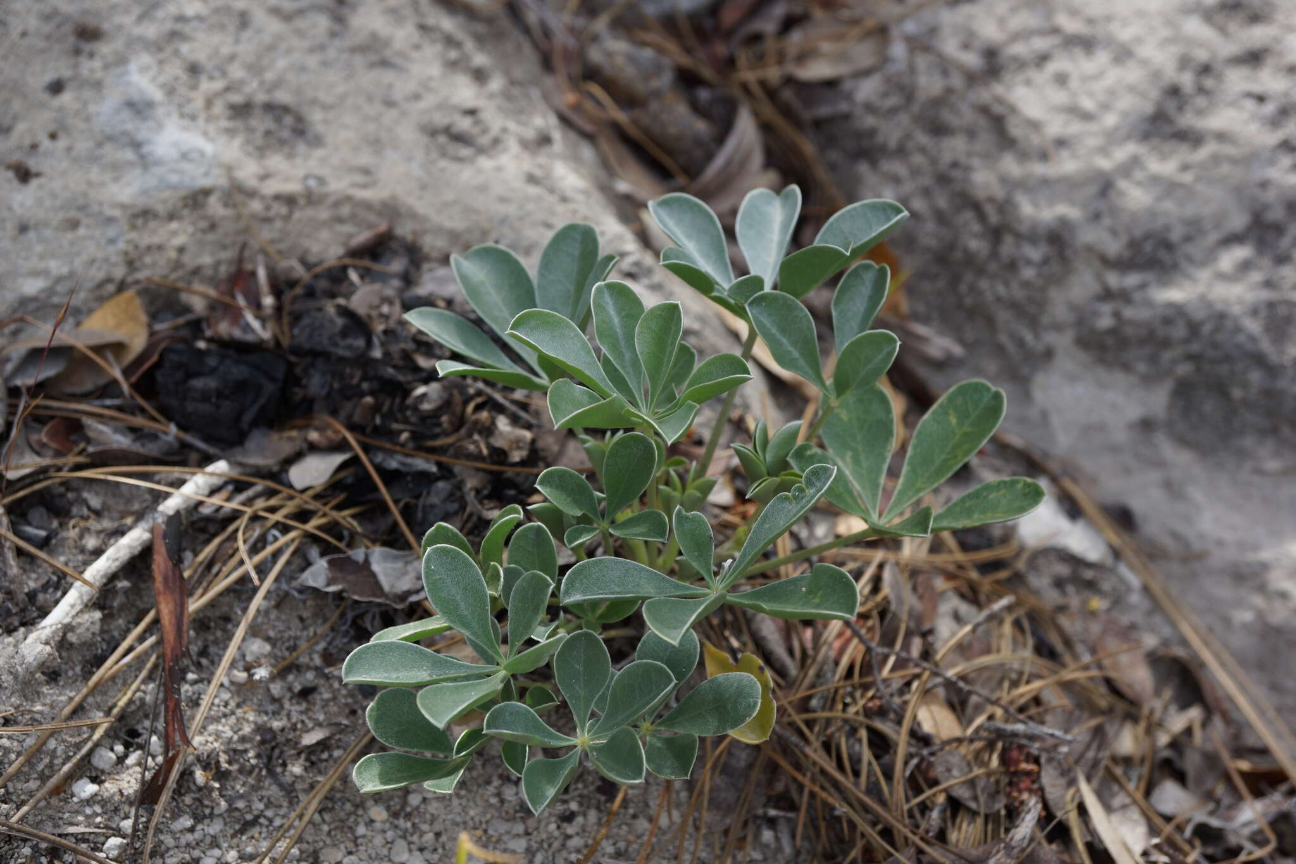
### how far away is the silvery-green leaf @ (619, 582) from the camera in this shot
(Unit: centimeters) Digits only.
21.8

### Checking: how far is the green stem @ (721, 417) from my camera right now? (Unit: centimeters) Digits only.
25.5

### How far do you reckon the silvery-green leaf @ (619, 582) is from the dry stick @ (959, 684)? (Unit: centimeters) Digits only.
12.0

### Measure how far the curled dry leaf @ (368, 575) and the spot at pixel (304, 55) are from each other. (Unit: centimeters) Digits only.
18.1

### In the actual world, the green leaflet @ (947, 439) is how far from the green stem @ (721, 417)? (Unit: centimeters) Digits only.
5.5

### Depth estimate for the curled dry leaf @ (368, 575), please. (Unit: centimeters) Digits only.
27.4

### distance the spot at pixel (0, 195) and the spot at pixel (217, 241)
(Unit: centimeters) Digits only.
5.8

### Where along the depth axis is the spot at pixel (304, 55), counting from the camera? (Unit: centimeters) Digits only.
34.8

